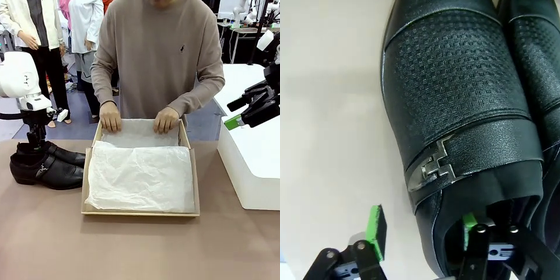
Operator: Give me the range from the camera to the shoe at (461, 105). Answer in centimeters.
Robot: 10.8
Operator: Which has the larger depth value, the surface at (317, 97) or the surface at (402, 43)?
Robot: surface at (317, 97)
Operator: the depth at the surface at (552, 69) (centimeters)?
Robot: 13.0
Operator: Which lies at a shorter distance from the camera: the surface at (457, 30) or the surface at (393, 137)?
Robot: surface at (457, 30)
Operator: Looking at this photo, what's the depth of the surface at (359, 18) (centimeters)?
Robot: 13.7
Operator: How far is the surface at (509, 103) from where the picture was taken (centimeters)?
Robot: 10.7
Operator: What is the Euclidean distance between the shoe at (461, 105) and the surface at (552, 69) (centimeters)?
Robot: 8.7
